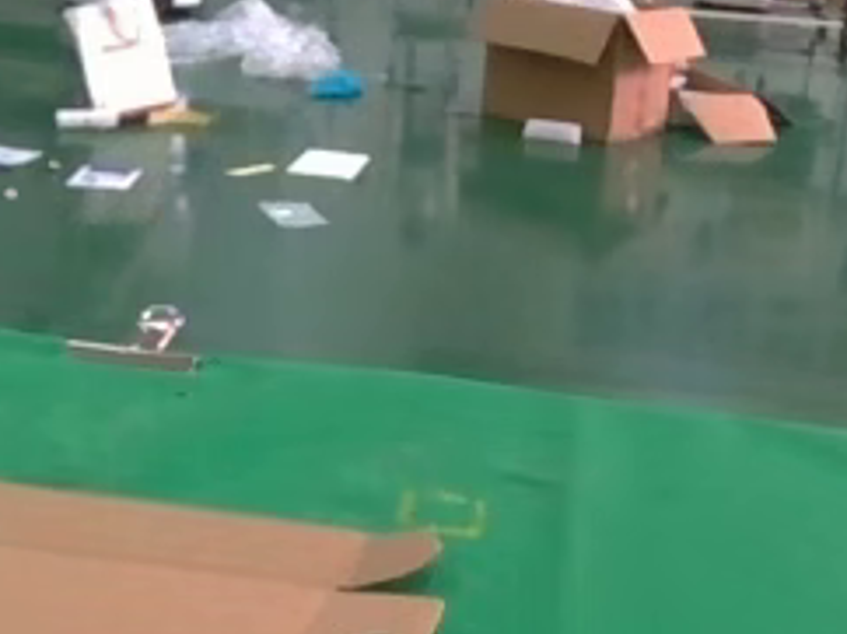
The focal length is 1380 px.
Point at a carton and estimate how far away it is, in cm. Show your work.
Pixel: (589, 68)
Endpoints: (486, 59), (671, 80)
Apparent size = √((671 − 486)² + (80 − 59)²) = 186 px
Actual size ≈ 58.5 cm
Distance = focal length × actual size ÷ apparent size = 1380 × 58.5 ÷ 186 = 434.0 cm
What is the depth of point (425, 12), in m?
5.681
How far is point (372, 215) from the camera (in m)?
3.580
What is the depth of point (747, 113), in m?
4.532
